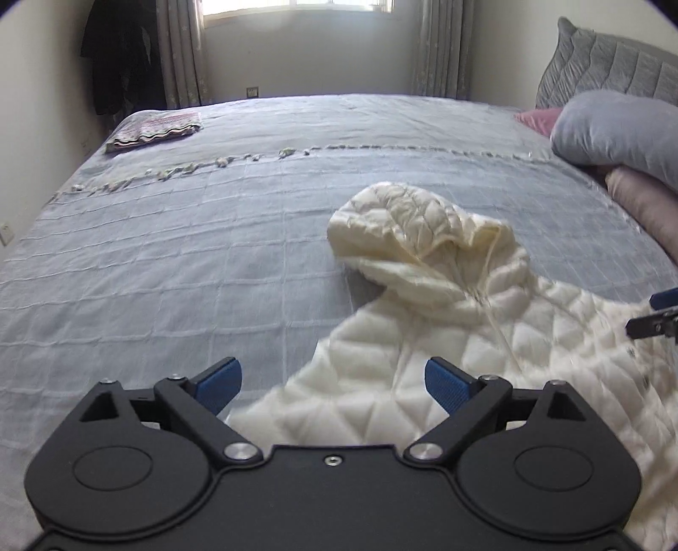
| depth reading for the jacket at (x=423, y=339) (inches) | 11.2 |
| depth reading for point (x=414, y=229) (inches) | 14.6 |
| depth reading for point (x=259, y=29) (inches) | 60.9 |
| depth reading for point (x=162, y=108) (inches) | 64.4 |
